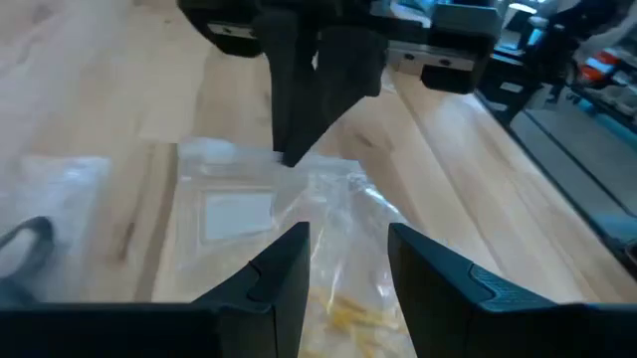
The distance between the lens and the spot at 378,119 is 335 millimeters.
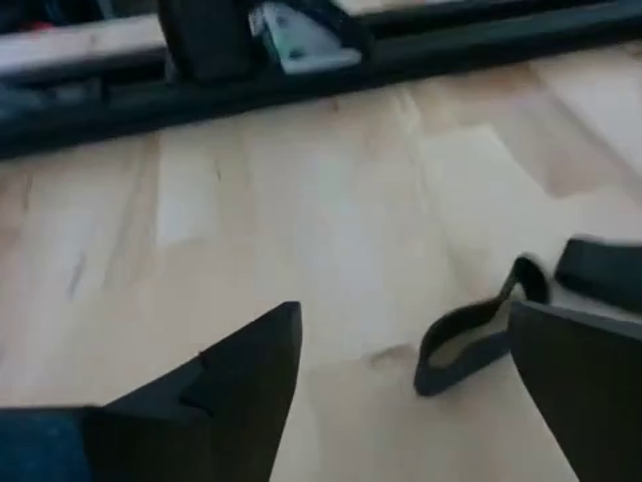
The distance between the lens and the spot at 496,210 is 188 millimeters.
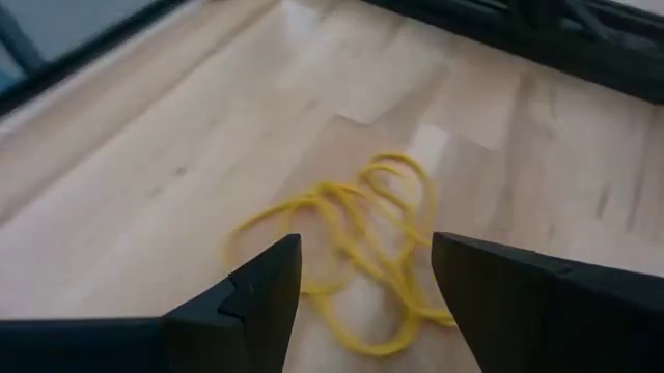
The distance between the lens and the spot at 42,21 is 211 millimeters.
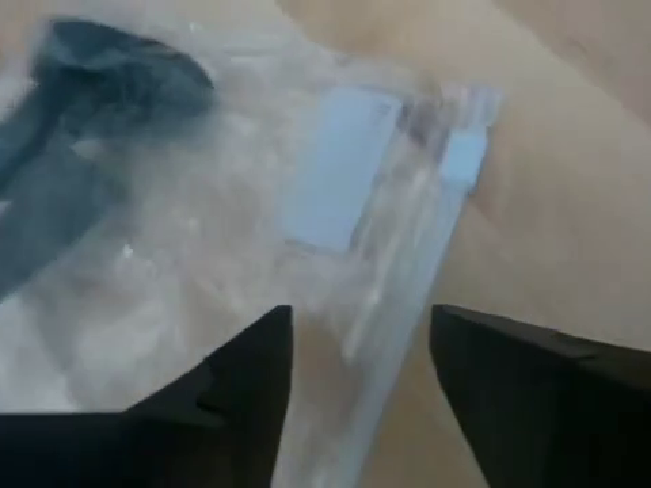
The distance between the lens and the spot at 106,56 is 137 millimeters.
